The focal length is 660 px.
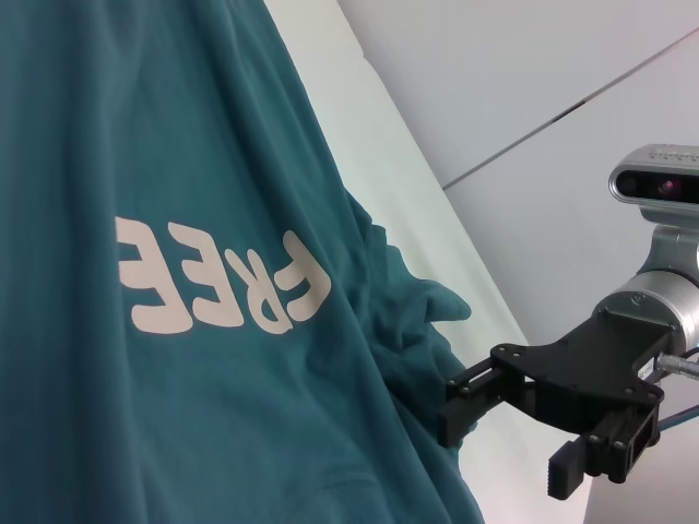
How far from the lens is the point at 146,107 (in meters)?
0.338

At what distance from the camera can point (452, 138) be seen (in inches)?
35.37

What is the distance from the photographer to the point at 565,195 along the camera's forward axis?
2.799ft

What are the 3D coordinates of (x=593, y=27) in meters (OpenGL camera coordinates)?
(0.308, 0.294, -0.826)

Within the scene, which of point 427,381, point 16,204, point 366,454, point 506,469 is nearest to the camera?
point 16,204

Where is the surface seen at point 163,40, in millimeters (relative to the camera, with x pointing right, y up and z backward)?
(-105, 132, -392)

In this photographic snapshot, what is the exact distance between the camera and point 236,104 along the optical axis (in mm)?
415

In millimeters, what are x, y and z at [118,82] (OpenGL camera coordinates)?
(-100, 82, -300)

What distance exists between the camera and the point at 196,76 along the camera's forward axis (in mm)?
406

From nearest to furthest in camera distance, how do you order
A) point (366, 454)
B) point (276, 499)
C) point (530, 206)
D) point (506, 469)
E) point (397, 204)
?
point (276, 499), point (366, 454), point (506, 469), point (397, 204), point (530, 206)

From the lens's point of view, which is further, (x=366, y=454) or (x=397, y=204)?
(x=397, y=204)

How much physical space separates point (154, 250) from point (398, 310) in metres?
0.210

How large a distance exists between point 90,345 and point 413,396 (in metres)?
0.239

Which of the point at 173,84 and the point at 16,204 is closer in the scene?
the point at 16,204

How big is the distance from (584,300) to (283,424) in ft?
2.138

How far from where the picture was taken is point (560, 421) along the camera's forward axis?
34.1 centimetres

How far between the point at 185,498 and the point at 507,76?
767 millimetres

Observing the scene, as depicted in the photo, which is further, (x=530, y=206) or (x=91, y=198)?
(x=530, y=206)

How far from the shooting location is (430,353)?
1.477ft

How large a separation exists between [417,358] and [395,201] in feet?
0.816

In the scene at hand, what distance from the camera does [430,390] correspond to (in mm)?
420

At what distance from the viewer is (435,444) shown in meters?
0.399

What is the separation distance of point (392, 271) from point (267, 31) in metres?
0.235
